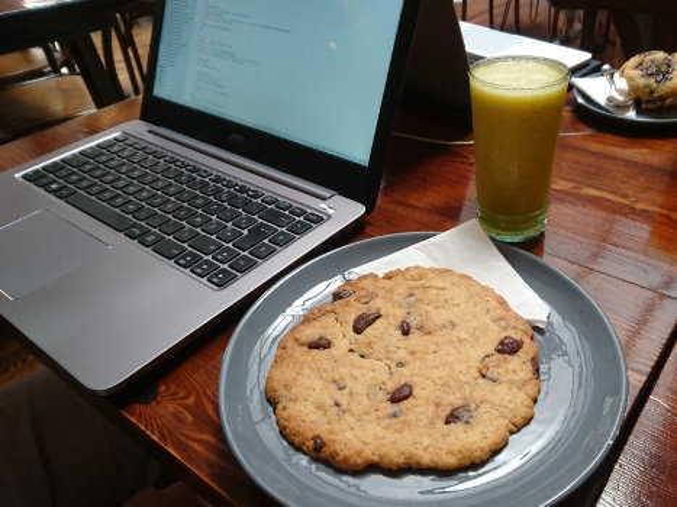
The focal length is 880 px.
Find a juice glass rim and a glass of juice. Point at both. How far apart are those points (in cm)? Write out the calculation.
Juice glass rim: at (521, 58), depth ≈ 69.0 cm
Glass of juice: at (515, 141), depth ≈ 65.6 cm
Gap across the image ≈ 7.0 cm
Depth gap = 69.0 - 65.6 = 3.4 cm
Straight-line distance = sqrt(gap across the image^2 + depth gap^2) = sqrt(7.0^2 + 3.4^2) = 7.8 cm
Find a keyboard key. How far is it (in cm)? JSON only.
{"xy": [100, 212], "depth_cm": 75.7}
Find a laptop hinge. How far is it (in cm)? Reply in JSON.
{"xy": [245, 164], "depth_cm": 79.1}
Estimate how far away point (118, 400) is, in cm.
59.9
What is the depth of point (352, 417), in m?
0.545
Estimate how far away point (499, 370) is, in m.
0.558
